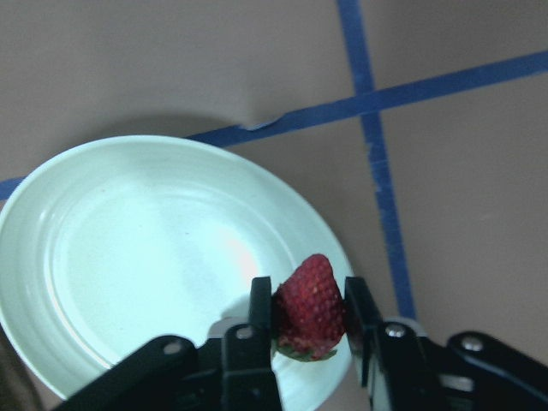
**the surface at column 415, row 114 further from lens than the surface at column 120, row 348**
no

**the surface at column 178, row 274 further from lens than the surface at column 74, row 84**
yes

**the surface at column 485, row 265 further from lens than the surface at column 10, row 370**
no

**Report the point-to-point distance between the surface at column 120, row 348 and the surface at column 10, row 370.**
about 9.1cm

